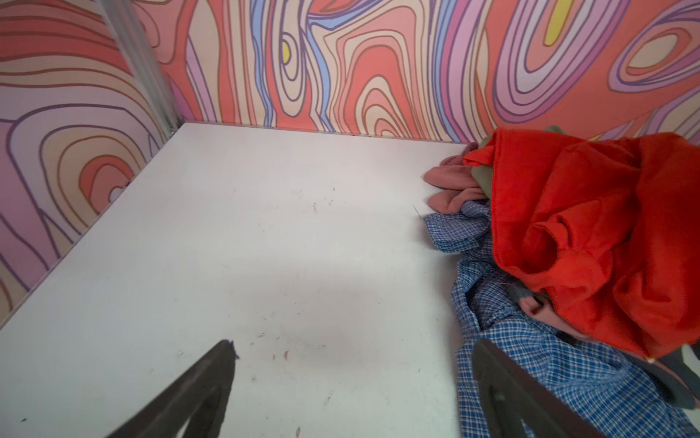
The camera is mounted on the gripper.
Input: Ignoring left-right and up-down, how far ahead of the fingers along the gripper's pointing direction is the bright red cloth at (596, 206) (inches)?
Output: 5.9 in.
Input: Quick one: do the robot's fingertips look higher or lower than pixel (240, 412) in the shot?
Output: Higher.
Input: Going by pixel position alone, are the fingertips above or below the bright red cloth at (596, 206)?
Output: Below.
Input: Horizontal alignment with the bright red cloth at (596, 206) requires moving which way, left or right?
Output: Right.
